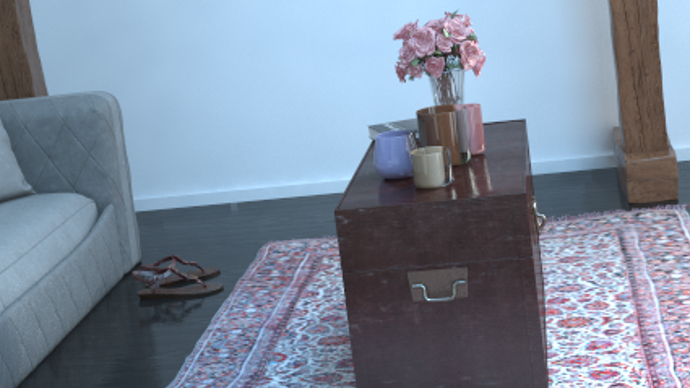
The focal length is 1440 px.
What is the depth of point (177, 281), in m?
4.44
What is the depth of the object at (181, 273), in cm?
464.5
